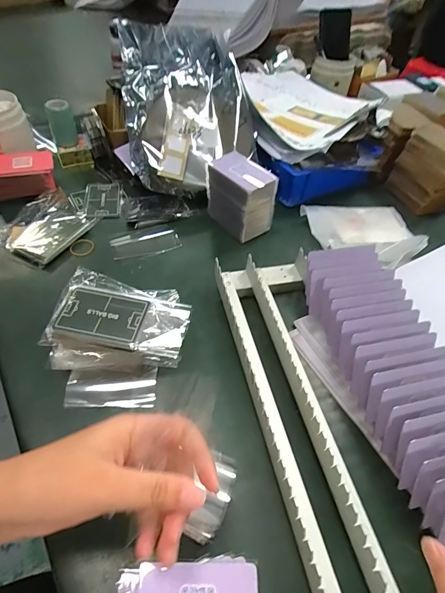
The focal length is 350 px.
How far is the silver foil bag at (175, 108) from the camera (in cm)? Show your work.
Opposite edges: (183, 26), (183, 196)
Actual span ≈ 27.3 cm
Apparent span = 196 − 26 = 170 px
Distance from the camera = focal length × actual span ÷ apparent span = 350 × 27.3 ÷ 170 = 56.2 cm
